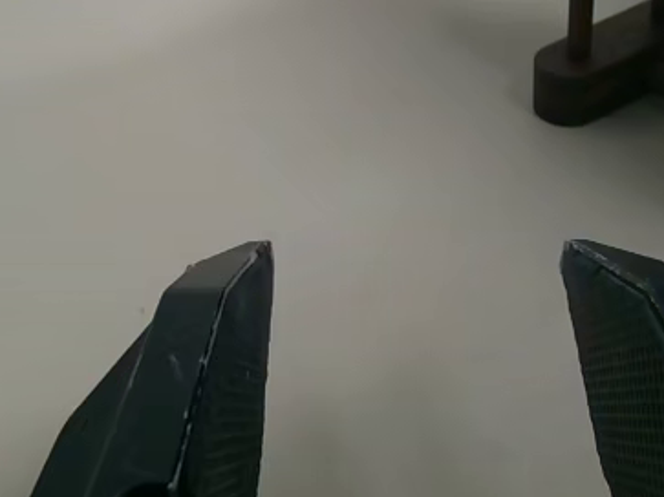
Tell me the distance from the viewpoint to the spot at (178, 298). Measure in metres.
0.078 metres.
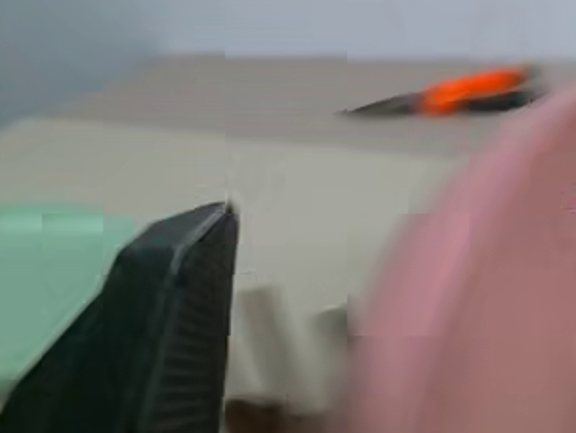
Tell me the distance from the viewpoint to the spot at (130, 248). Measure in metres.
0.081 metres.
